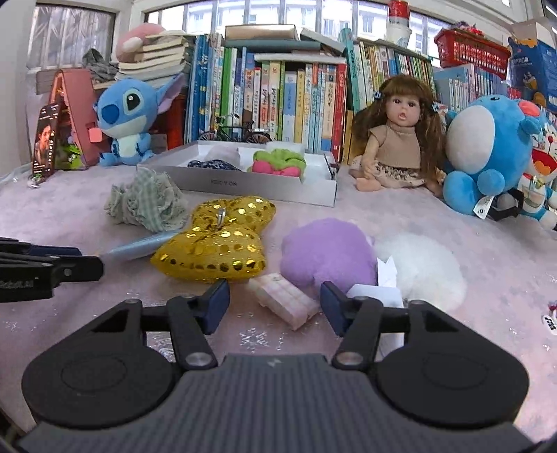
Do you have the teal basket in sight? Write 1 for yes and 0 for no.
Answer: 0
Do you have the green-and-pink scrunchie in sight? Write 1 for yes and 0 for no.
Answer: 1
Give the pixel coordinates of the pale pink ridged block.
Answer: 285,303
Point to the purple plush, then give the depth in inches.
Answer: 327,258, 7 inches
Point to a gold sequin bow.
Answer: 216,244
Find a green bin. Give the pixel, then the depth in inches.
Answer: I don't see a green bin.
